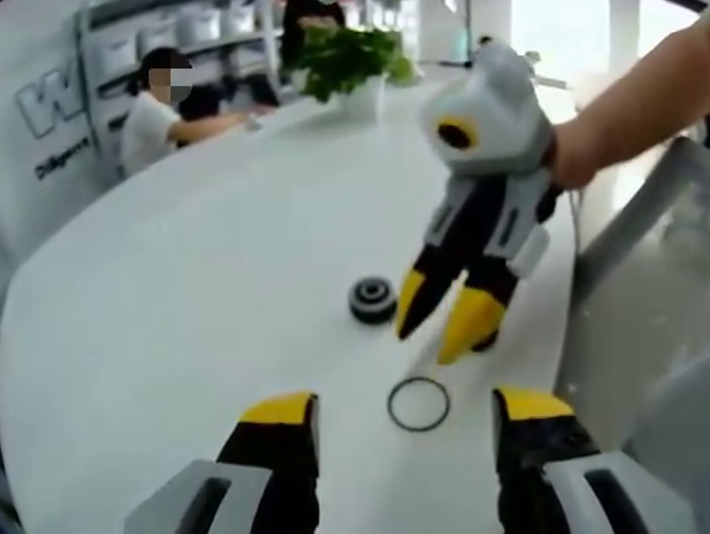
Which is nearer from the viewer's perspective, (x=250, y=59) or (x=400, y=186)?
(x=400, y=186)

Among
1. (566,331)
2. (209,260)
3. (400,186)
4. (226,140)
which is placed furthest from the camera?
(226,140)

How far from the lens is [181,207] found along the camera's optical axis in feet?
1.757

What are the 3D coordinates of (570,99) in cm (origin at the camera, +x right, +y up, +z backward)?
(103.5, 82.4, -108.3)

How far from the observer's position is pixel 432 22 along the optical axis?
3.659 metres

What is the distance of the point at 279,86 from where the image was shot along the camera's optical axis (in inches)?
88.64

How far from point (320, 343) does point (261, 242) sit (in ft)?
0.616

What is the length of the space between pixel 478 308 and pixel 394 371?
0.312 ft

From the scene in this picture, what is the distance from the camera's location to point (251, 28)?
1.770 m

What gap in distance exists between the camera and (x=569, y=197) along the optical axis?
1.260ft

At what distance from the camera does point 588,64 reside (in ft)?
9.507

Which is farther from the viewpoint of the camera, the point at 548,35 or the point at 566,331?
the point at 548,35

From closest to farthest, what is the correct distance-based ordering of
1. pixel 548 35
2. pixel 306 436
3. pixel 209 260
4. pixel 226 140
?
pixel 306 436 < pixel 209 260 < pixel 226 140 < pixel 548 35

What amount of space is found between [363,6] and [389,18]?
60.5cm

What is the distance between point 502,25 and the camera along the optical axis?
3329 millimetres

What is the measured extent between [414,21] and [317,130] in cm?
415.2

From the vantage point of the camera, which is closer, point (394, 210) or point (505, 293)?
point (505, 293)

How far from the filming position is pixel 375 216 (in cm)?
40.4

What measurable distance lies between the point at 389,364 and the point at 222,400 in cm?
14.3

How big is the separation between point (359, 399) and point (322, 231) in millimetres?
232

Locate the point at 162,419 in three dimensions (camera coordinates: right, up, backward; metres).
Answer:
(-0.174, -0.133, -0.210)

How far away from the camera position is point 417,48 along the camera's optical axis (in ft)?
12.258

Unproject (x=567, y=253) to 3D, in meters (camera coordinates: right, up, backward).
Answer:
(0.243, 0.013, -0.295)
